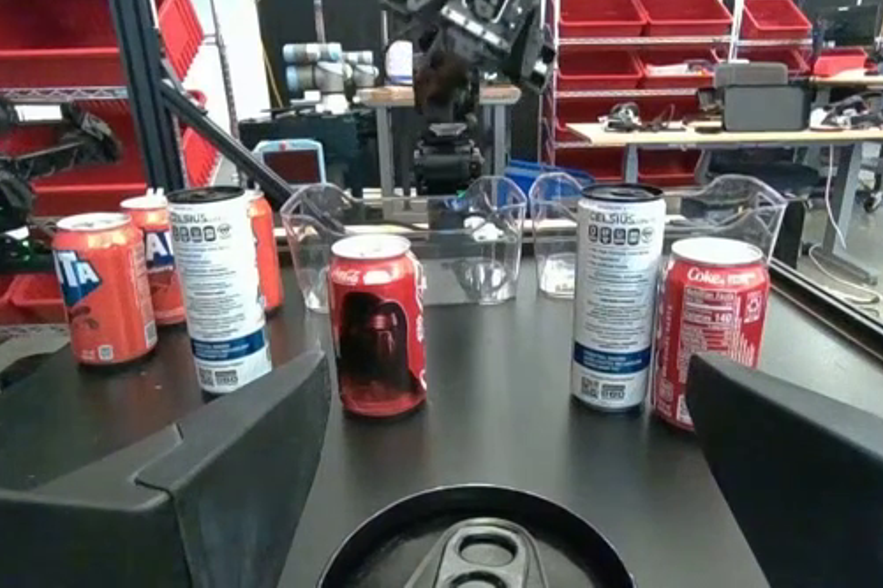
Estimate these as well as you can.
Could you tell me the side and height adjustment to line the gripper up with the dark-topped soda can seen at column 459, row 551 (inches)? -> Left 0.4in, down 1.2in
